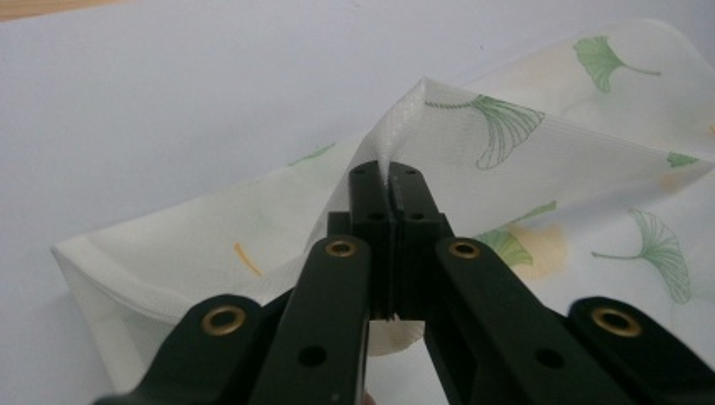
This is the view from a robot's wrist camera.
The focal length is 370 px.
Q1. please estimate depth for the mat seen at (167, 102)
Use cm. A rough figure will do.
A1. 20cm

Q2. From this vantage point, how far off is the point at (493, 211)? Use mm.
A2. 195mm

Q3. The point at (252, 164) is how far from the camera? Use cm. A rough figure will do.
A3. 19cm

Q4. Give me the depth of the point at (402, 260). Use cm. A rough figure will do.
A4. 9cm

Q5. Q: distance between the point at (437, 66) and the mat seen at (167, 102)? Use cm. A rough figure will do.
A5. 18cm

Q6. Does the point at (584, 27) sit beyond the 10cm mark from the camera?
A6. Yes

